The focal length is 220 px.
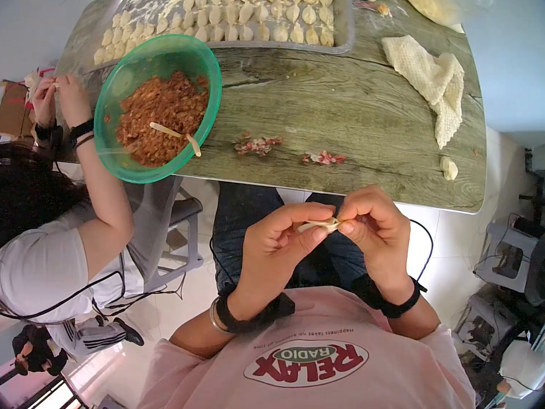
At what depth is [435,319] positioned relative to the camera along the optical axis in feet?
0.805

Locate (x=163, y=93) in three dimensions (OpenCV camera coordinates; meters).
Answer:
(-0.178, -0.178, 0.296)

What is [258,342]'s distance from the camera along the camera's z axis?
0.239 m

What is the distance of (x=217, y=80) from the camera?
0.247 meters

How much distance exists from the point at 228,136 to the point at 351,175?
0.198 m

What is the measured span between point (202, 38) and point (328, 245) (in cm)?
45.3

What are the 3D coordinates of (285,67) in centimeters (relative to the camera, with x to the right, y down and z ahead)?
(2.2, -21.8, 30.7)

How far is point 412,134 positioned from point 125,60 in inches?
19.85

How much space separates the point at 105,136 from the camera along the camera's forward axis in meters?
0.277

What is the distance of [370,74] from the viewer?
11.65 inches

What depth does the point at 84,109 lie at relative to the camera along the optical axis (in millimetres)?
288

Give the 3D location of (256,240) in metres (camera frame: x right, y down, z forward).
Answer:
(-0.016, 0.035, 0.215)

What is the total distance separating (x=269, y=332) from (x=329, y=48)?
40.1cm

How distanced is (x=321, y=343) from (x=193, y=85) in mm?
416

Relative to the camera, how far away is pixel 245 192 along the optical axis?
531 mm

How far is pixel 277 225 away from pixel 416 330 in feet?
0.868

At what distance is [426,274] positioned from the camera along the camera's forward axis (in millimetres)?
1088

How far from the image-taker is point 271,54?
1.002ft
